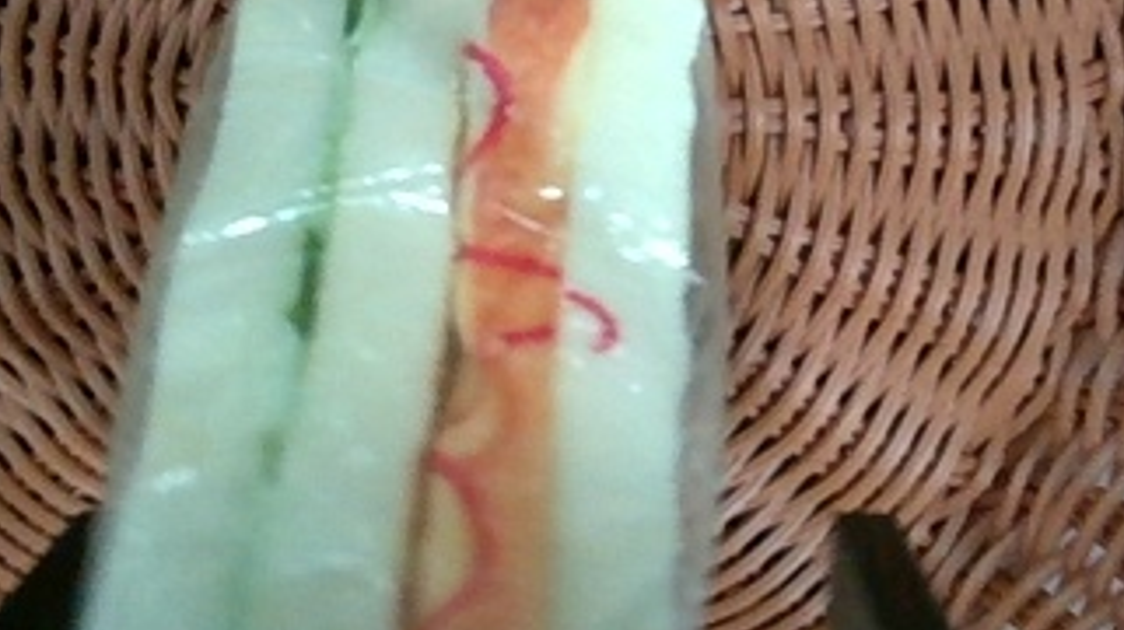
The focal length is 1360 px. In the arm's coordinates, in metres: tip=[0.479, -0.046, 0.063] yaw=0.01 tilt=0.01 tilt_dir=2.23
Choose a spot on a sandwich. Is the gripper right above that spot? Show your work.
Sandwich: at (418, 358)
Spot straight below the gripper: (497, 561)
Gap right in the image ~ -0.004 m
Gap up in the image ~ 0.038 m
Image right, in the arm's axes = (cos(yaw), sin(yaw)) = (cos(0.01), sin(0.01)) = (1.000, 0.010)
Image up, in the arm's axes = (-sin(yaw), cos(yaw)) = (-0.010, 1.000)
Move = gap right * image right + gap up * image up = -0.004 * (1.000, 0.010) + 0.038 * (-0.010, 1.000) = (-0.004, 0.038) m
Target = tip + move = (0.479, -0.046) + (-0.004, 0.038) = (0.475, -0.008) m
Distance to move = sqrt((-0.004)**2 + 0.038**2) = 0.038 m
Lined up (within 0.02 m)? 0.038 >= 0.02, so no
